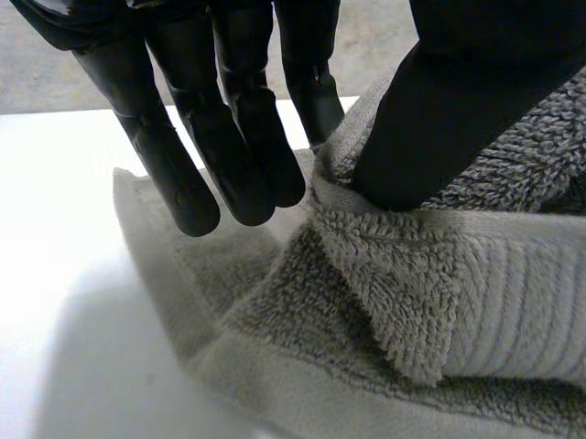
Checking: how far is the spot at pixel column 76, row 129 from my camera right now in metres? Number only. 0.439
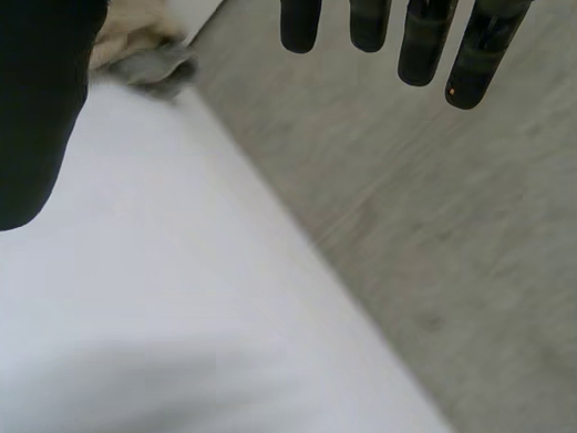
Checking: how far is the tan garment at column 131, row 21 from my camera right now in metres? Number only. 0.593
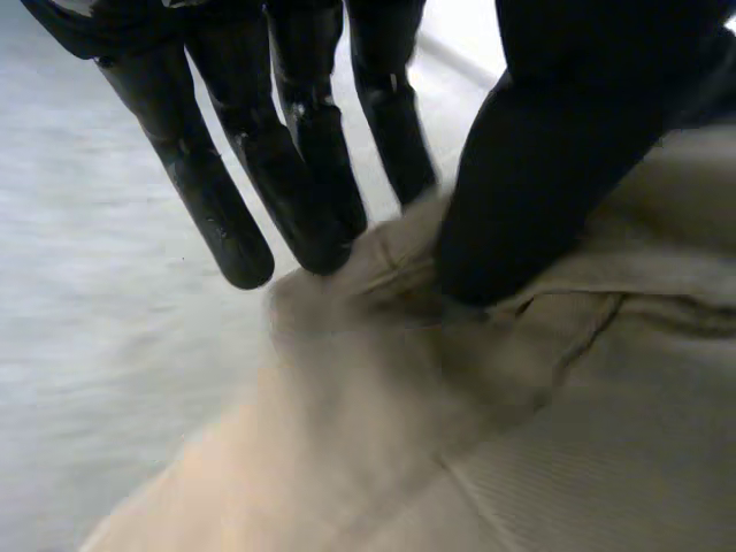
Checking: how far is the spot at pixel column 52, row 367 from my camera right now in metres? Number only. 0.588
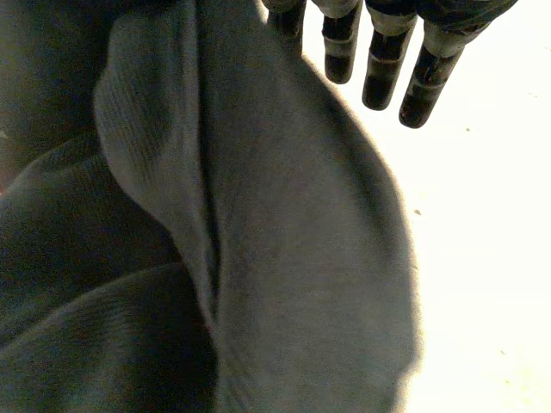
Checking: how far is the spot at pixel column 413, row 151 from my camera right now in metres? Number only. 0.497
